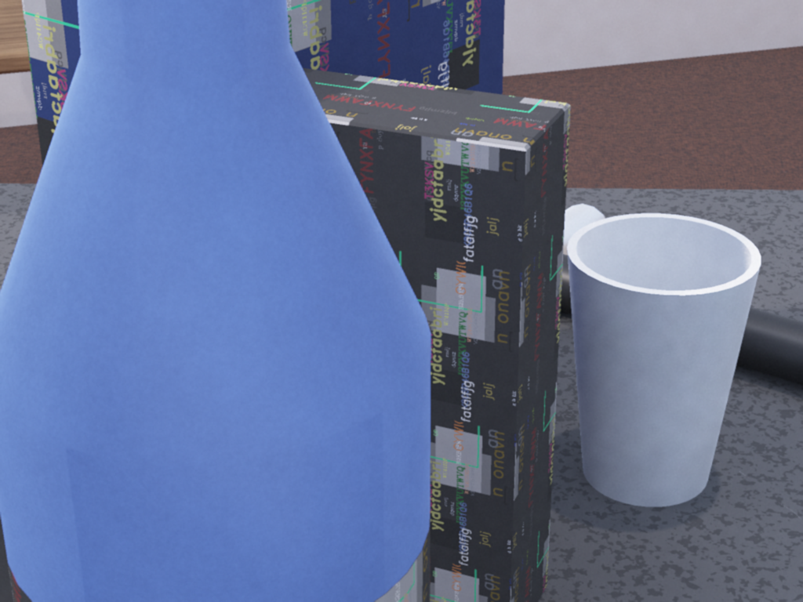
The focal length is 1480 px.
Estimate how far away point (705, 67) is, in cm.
345.8
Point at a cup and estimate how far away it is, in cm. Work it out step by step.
Pixel: (655, 349)
Endpoints: (605, 495), (673, 214)
Apparent size = sqrt((673 - 605)**2 + (495 - 214)**2) = 289 px
Actual size ~ 10.4 cm
Depth = focal length * actual size / apparent size = 1480 * 10.4 / 289 = 53.3 cm
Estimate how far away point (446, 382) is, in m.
0.42
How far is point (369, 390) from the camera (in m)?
0.23
